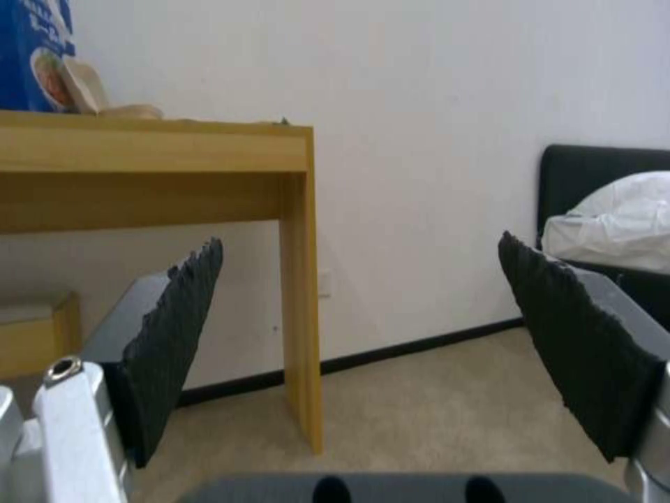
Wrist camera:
Compute the depth of the surface at (301, 351) in camera coordinates. Give it in m. Answer in JSON.
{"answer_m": 1.19}
Which sits in front relative to the camera, the surface at (659, 288) or the surface at (200, 207)? Answer in JSON.
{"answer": "surface at (200, 207)"}
Is the separation between the surface at (179, 230) and the camera under 3 meters? Answer in JSON.
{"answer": true}
0.7 meters: is the surface at (366, 28) farther than that from the camera? Answer in JSON.
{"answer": true}
How far is the surface at (483, 350) from the surface at (179, 230) in m? Answer in JSON.
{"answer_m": 1.55}
